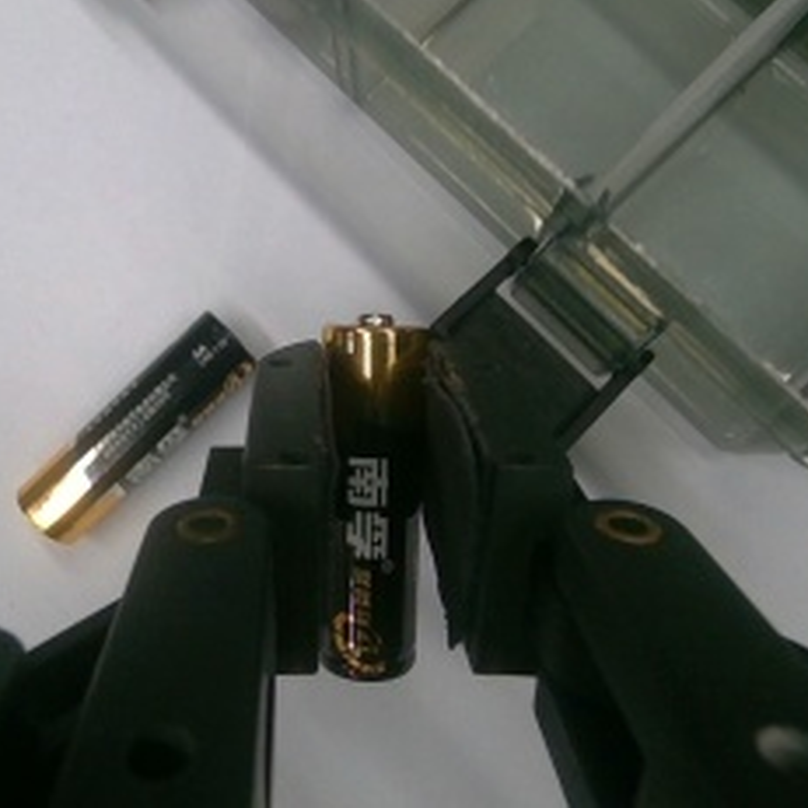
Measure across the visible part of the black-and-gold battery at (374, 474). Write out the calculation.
Real size ~ 4.7 cm
Edge pixels: (374, 316), (374, 680)
Size in the image = 680 - 316 = 364 px
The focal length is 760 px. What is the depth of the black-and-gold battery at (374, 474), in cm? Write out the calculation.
Distance = focal length * real size / size in the image = 760 * 4.7 / 364 = 9.8 cm
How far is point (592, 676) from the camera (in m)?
0.07
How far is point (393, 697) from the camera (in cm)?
13.8
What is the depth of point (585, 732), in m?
0.07
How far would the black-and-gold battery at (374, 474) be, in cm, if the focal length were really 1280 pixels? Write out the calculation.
Distance = focal length * real size / size in the image = 1280 * 4.7 / 364 = 16.5 cm
